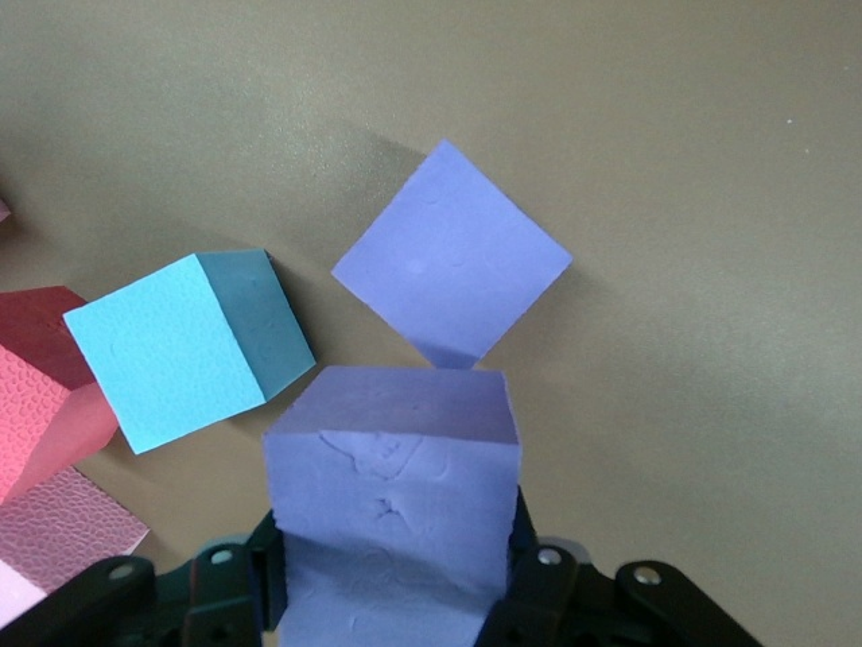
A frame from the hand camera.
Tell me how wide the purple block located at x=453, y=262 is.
58 mm
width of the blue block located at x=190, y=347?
80 mm
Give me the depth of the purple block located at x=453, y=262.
179 mm
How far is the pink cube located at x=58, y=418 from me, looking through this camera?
203 mm
